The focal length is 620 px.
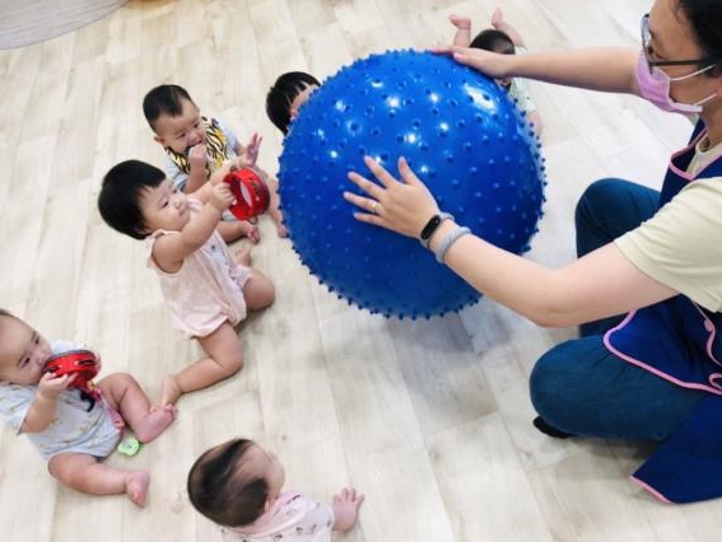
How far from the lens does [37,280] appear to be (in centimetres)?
228

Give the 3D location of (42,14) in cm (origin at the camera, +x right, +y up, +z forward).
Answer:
(-208, 167, 410)

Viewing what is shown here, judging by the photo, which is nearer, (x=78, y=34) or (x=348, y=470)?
(x=348, y=470)

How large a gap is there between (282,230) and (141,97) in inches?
56.9

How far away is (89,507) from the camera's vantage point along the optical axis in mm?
1611

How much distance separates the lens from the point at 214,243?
1.78m

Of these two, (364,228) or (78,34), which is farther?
(78,34)

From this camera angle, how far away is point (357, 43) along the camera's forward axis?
2854 mm

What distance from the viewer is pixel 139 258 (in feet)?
7.31

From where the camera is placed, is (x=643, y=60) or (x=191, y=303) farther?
(x=191, y=303)

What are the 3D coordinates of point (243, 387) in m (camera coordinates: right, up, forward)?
(-0.33, -0.33, 1.75)

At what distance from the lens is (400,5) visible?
2.97m

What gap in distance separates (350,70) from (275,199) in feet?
2.71

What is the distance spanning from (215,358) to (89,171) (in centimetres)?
141

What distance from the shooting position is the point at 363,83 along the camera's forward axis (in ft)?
4.26

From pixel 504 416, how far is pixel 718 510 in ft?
1.57

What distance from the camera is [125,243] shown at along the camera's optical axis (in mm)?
2300

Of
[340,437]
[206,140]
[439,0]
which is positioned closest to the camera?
[340,437]

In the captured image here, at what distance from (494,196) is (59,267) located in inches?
68.6

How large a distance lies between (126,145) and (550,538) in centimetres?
238

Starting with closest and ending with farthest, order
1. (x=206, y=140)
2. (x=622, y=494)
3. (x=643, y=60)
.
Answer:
(x=643, y=60), (x=622, y=494), (x=206, y=140)

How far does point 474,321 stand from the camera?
5.64 feet

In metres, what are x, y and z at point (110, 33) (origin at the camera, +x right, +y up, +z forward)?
(-1.48, 1.41, 3.71)
